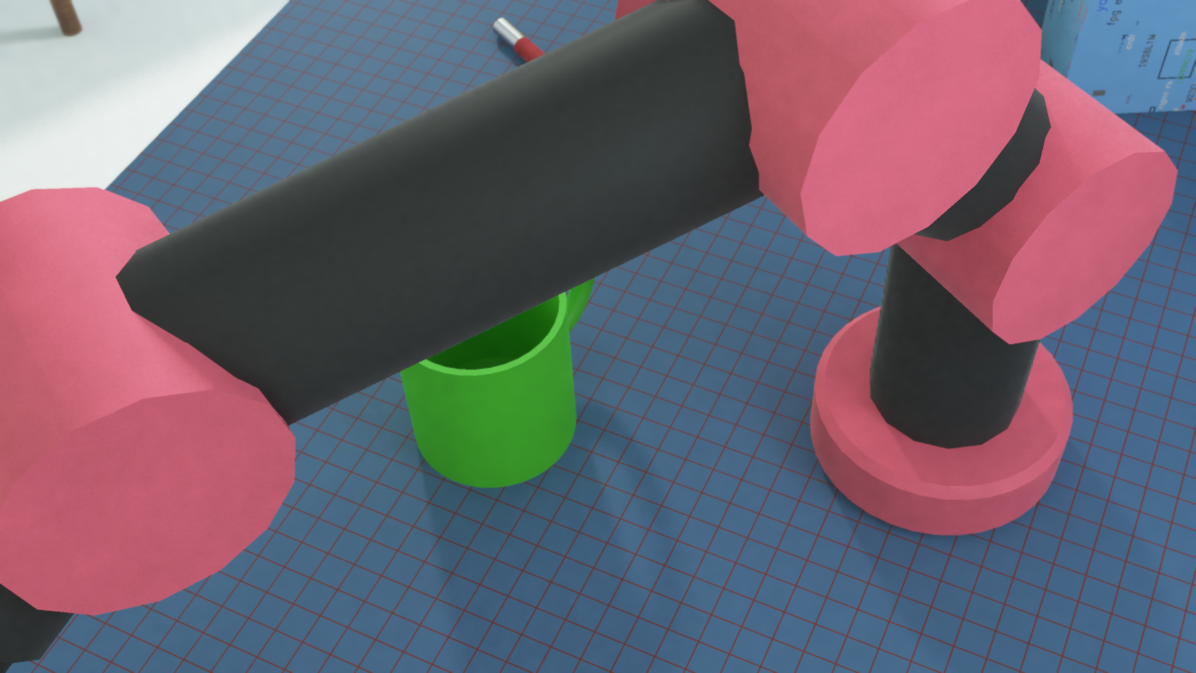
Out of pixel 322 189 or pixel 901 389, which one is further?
pixel 901 389

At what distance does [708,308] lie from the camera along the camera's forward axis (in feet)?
2.266

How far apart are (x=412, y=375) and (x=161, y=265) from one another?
209mm

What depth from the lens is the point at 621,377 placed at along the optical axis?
66.5 centimetres

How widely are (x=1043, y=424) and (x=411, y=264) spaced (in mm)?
328

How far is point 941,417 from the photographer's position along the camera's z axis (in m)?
0.575

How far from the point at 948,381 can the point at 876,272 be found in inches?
5.99

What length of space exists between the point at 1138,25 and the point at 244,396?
53.9cm

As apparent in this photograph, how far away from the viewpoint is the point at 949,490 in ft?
1.895

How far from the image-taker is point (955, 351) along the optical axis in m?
0.543

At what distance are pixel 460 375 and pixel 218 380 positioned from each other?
7.99 inches

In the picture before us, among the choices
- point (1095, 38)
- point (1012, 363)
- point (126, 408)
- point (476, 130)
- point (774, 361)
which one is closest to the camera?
point (126, 408)

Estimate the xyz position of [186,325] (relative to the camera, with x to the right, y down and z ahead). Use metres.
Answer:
(-0.109, -0.003, 0.374)

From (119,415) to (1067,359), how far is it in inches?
18.10

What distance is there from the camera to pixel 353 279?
37.5 cm

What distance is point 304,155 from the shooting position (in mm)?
774

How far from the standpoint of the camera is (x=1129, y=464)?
2.042 ft

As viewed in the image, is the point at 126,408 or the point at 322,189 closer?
the point at 126,408

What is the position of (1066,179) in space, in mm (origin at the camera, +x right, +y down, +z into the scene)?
(152, -51, 457)

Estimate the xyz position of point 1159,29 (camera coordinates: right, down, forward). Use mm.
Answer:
(289, -158, 726)

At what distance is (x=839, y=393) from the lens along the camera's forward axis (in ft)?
2.002

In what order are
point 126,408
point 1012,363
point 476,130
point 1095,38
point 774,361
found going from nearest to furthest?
point 126,408
point 476,130
point 1012,363
point 774,361
point 1095,38

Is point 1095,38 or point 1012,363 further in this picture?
point 1095,38
